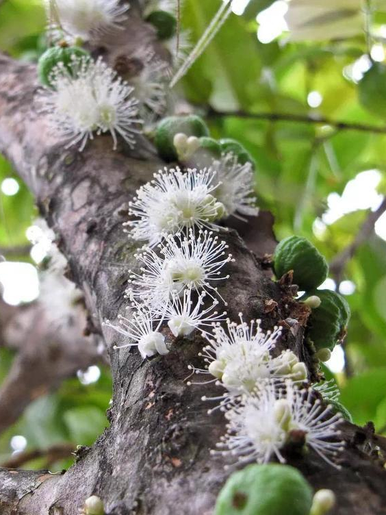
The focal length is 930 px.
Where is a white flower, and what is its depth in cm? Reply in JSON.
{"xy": [280, 424], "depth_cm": 23.1}
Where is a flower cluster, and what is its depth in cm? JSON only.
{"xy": [265, 396], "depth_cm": 23.7}
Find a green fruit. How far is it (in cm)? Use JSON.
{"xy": [328, 319], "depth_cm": 30.6}
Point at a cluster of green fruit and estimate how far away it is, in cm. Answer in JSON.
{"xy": [308, 281], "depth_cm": 31.1}
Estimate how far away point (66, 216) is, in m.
0.353
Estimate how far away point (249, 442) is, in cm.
23.4
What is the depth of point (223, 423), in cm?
24.4
